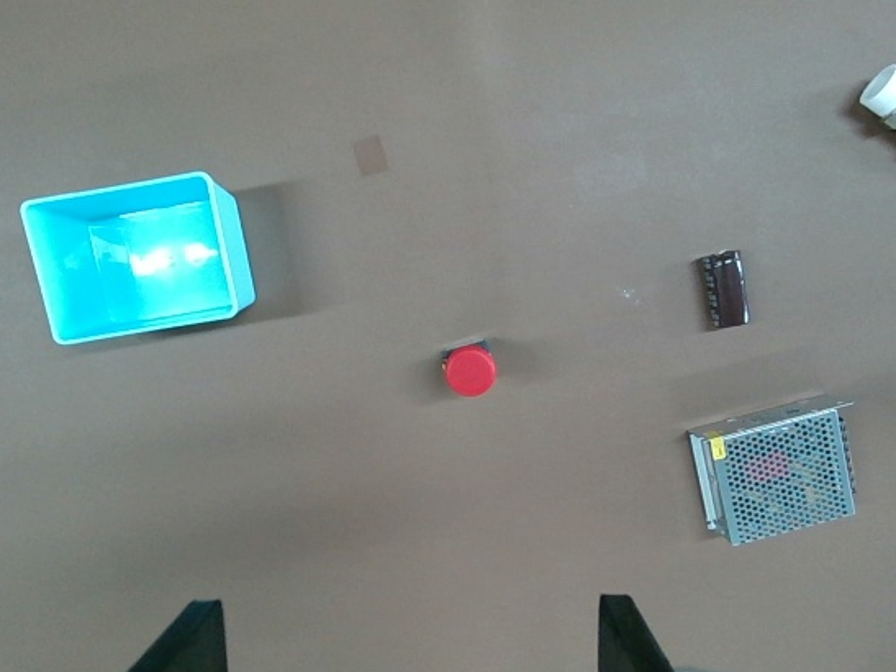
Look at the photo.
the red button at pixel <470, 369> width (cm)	3.8
